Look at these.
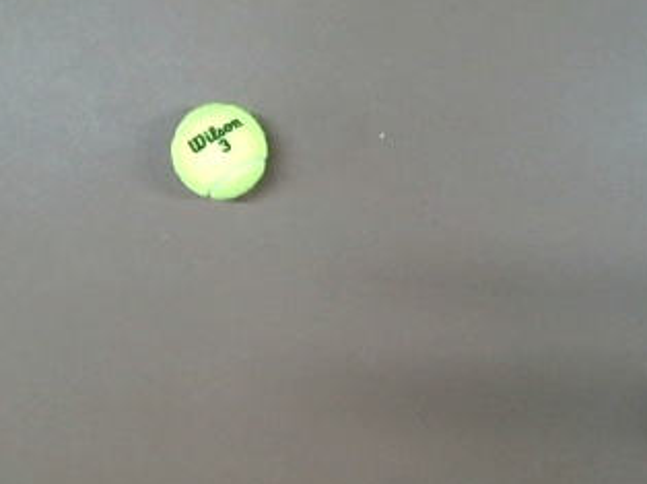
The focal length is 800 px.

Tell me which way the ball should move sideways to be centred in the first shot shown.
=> Right
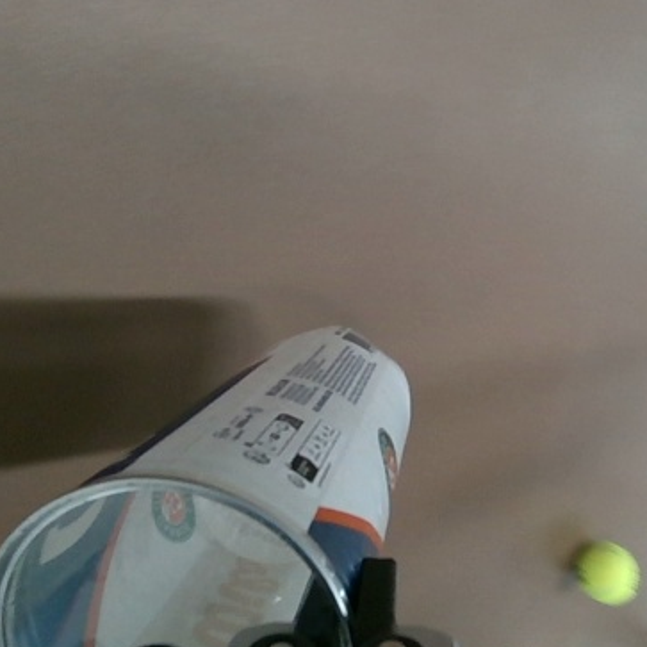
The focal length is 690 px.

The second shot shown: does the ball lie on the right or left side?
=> Right
